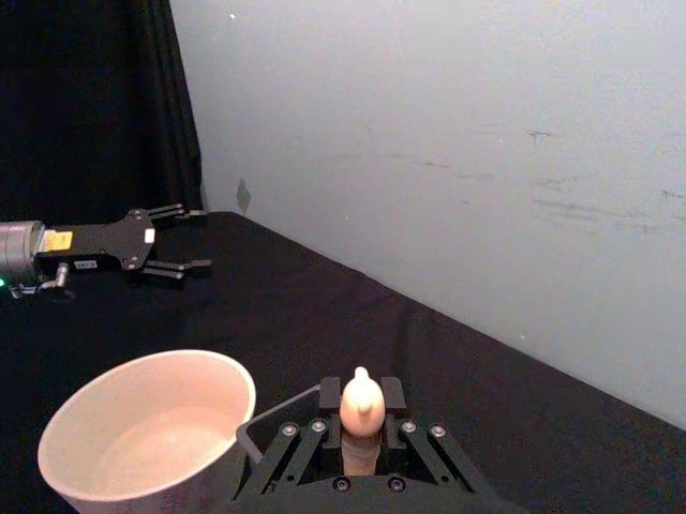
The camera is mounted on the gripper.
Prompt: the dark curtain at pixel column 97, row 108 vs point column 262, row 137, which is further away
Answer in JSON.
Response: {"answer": "dark curtain at pixel column 97, row 108"}

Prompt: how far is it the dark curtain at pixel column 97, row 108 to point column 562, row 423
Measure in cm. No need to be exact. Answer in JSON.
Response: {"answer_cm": 99}

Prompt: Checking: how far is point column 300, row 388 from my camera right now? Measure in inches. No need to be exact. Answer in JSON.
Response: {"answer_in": 16}

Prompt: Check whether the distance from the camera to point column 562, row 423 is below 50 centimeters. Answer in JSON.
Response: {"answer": true}

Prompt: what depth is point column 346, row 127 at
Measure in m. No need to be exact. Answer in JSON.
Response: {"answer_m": 0.57}

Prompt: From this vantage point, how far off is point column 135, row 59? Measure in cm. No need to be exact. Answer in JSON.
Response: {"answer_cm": 90}

